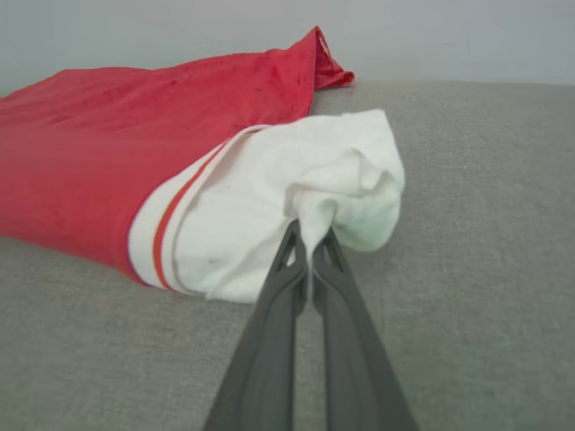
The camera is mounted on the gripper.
Given pixel (67, 268) and pixel (310, 20), return the one closer to the camera. pixel (67, 268)
Tell me if pixel (339, 102) is farther away than pixel (487, 364). Yes or no? yes
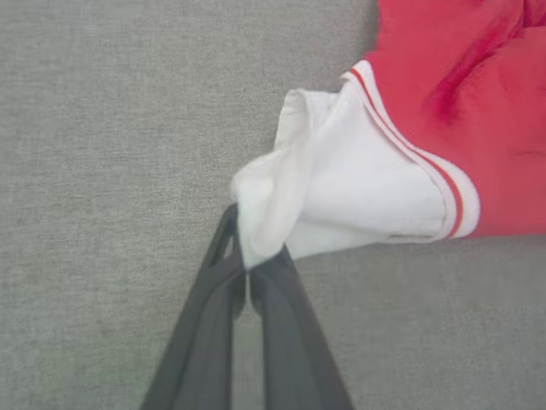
Given pixel (362, 121) and pixel (191, 69), return the one closer to the camera. pixel (362, 121)
Tell me if pixel (75, 343) is farther away than pixel (405, 398). Yes or no? no
